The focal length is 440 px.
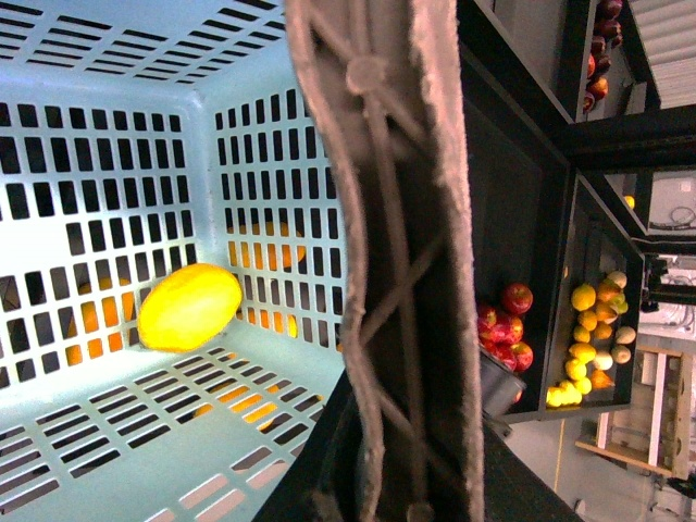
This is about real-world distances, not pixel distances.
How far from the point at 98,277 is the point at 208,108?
14.3cm

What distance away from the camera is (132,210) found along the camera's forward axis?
29.9 cm

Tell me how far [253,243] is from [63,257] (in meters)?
0.122

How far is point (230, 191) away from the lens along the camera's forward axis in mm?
326

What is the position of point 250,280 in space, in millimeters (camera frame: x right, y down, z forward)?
(-75, 10, 339)

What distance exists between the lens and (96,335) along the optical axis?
293 mm

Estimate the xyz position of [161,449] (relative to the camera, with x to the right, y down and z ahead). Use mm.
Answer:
(-103, 101, 238)

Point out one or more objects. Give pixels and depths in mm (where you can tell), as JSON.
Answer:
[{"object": "lemon", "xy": [191, 308], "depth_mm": 307}, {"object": "brown handle", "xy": [393, 218]}]

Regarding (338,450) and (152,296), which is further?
(152,296)

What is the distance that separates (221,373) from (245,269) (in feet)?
0.263

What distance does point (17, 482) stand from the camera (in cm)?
22.0

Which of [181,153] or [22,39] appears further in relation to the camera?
[181,153]

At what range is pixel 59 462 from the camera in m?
0.232

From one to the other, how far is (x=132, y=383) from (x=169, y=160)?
162 millimetres

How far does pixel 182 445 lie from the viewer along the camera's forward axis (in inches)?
9.49

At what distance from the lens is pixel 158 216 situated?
31.5cm

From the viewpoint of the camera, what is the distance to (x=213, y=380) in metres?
0.307
